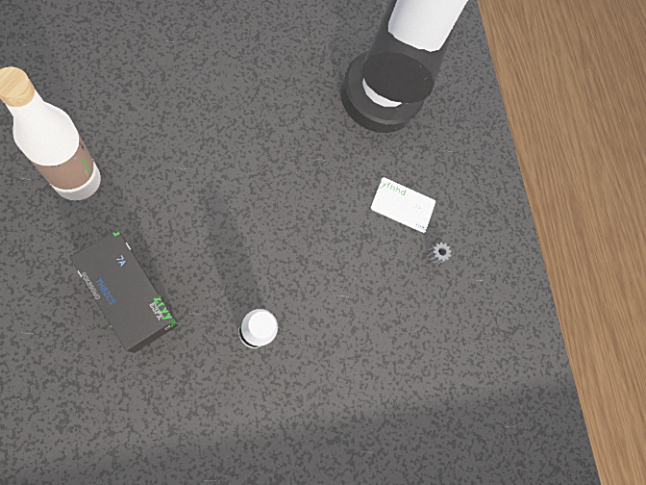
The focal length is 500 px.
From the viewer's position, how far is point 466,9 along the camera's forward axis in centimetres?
85.2

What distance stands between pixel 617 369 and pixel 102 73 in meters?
1.69

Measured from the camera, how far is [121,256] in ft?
1.84

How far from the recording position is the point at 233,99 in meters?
0.72

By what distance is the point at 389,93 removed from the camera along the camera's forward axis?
673 mm

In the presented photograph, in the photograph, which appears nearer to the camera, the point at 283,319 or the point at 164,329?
the point at 164,329

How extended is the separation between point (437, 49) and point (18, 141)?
1.599ft

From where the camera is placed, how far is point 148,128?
68.0cm

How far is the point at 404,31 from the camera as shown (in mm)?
591

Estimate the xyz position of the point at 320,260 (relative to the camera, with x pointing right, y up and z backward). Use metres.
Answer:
(-0.004, -0.025, -0.687)

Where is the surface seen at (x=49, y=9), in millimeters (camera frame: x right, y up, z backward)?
(-392, 334, -691)

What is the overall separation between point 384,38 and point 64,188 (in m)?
0.43

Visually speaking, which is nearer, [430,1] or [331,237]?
[430,1]

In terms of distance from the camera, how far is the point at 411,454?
2.130 feet

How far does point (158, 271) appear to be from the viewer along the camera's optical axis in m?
0.64

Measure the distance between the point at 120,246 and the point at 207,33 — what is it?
36.6 centimetres

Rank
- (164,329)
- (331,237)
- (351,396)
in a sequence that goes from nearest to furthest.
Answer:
(164,329) < (351,396) < (331,237)
